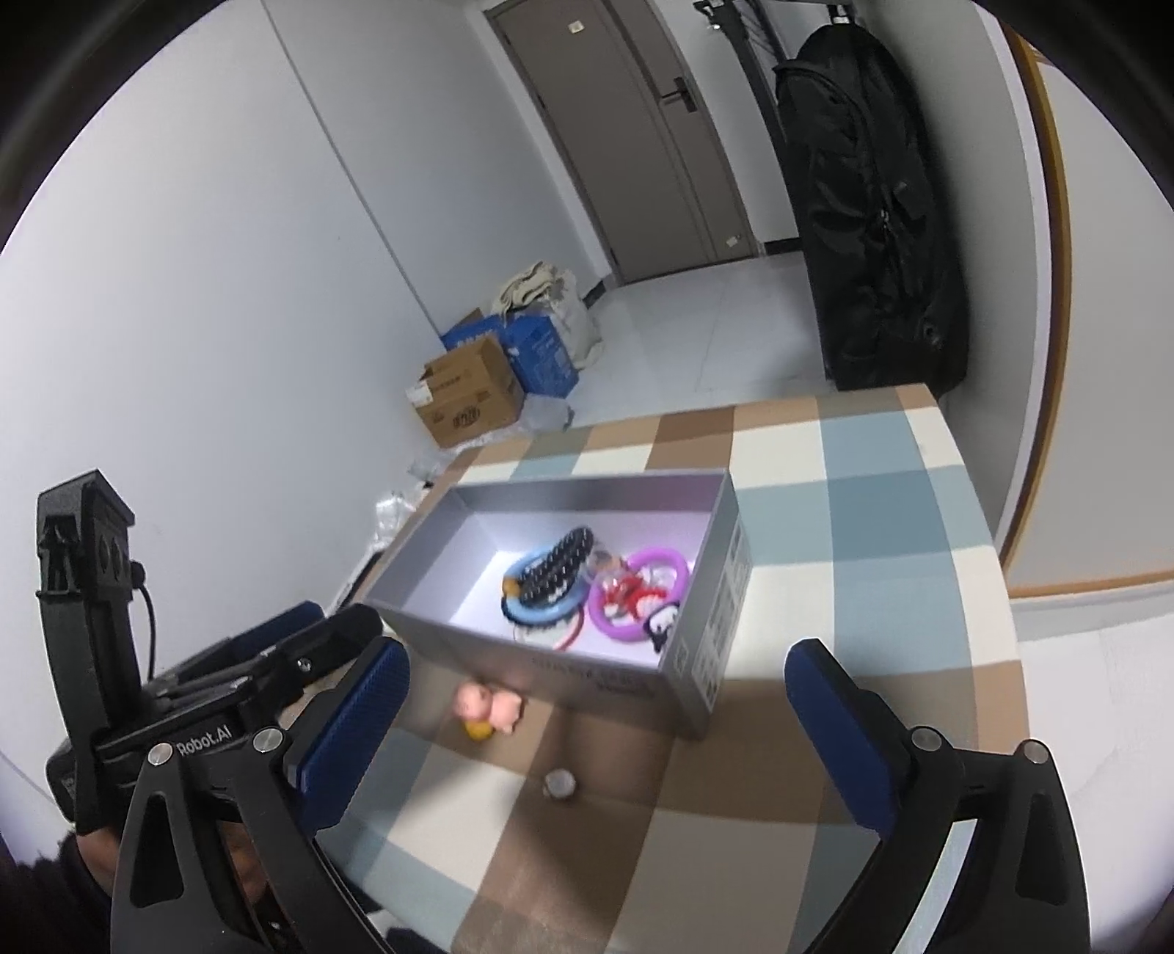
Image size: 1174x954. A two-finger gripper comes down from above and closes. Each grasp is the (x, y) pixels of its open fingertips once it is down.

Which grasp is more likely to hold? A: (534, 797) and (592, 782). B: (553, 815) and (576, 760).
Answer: B

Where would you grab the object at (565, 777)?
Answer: [[539, 775], [593, 801]]

